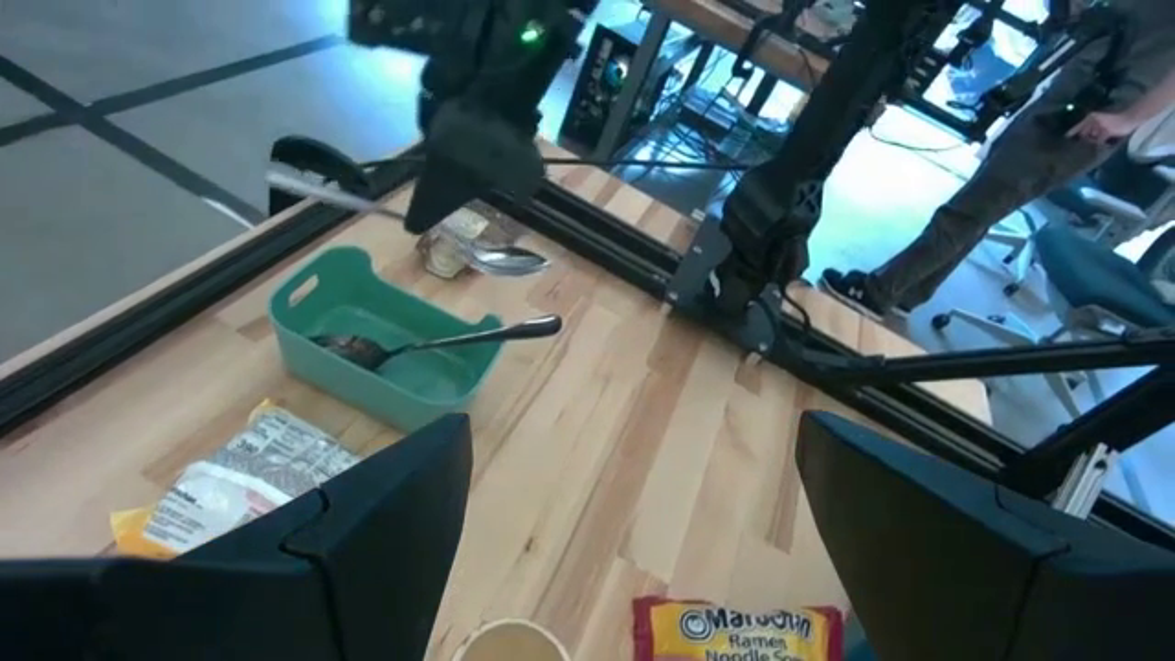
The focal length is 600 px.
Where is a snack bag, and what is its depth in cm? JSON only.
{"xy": [683, 630], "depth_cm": 37.7}
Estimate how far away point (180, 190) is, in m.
1.67
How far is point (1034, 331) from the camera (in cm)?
262.5
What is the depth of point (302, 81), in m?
2.23
